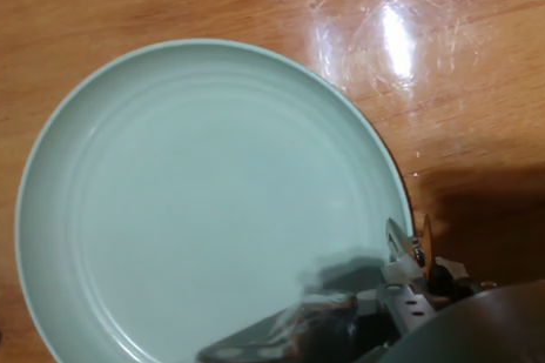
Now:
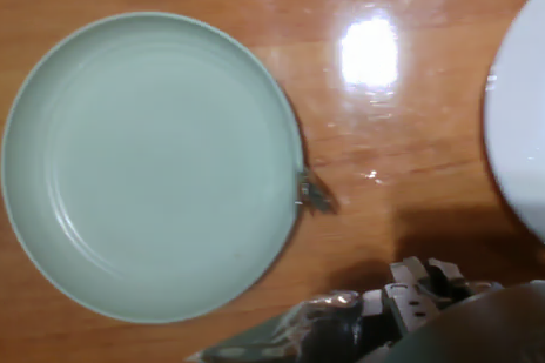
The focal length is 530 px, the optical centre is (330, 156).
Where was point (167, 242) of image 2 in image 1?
[224, 330]
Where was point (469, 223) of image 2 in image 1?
out of view
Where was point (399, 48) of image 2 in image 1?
[496, 38]
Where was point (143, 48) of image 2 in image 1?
[160, 89]
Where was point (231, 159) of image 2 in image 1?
[291, 214]
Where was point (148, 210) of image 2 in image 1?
[195, 293]
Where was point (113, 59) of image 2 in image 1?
[124, 108]
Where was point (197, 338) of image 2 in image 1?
out of view
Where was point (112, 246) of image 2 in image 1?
[156, 343]
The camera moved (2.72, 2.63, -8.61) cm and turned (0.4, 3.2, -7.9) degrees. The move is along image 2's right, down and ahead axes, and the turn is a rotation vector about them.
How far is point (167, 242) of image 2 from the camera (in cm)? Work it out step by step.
Same point in image 1: (224, 330)
Lens distortion: small
With the camera's turn undone = (224, 330) rotated by (-0.4, -3.2, 7.9) degrees = (169, 318)
Shift in y = 318 - 242 = 76 px
Pixels from centre = 318 - 156 = 162 px
Depth = (focal length * move down - pixels from centre * move ahead) / shift = (530 * 2.63 - 162 * (-8.61)) / 76 = (1393.9 - (-1394.82)) / 76 = 2788.72 / 76 = 36.7 cm
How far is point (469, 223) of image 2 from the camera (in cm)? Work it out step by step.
Same point in image 1: out of view, so can't triangulate
Depth ~ 35.2 cm
